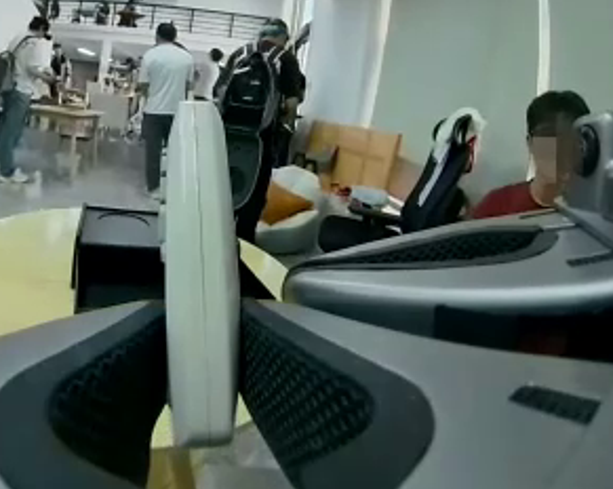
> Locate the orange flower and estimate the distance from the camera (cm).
not in this picture
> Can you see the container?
yes
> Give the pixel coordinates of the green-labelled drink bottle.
no green-labelled drink bottle visible
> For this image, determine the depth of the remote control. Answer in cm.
8.7 cm
